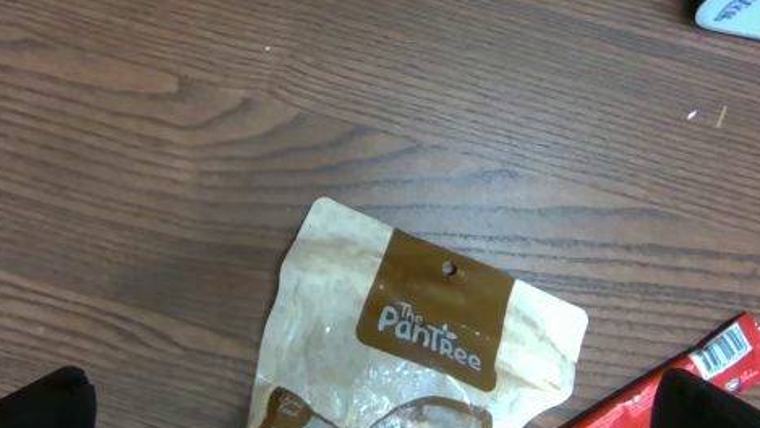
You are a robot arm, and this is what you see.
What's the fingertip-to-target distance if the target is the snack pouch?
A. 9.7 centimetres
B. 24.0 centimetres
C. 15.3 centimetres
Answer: C. 15.3 centimetres
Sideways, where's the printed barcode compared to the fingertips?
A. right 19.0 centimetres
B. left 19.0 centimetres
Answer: A. right 19.0 centimetres
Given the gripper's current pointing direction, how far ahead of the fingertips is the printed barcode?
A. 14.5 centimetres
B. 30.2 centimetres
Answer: A. 14.5 centimetres
